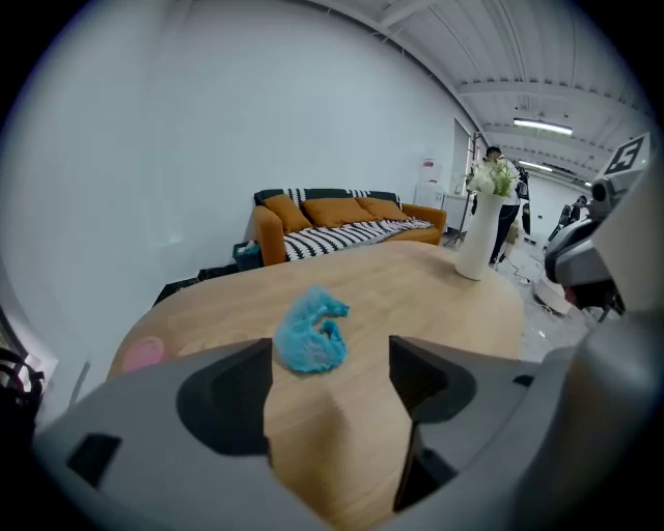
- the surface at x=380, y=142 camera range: 134.1 cm.
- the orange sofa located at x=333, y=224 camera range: 100.3 cm.
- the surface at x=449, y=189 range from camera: 237.1 cm.
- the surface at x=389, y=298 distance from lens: 29.0 cm.
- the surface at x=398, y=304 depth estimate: 27.5 cm.
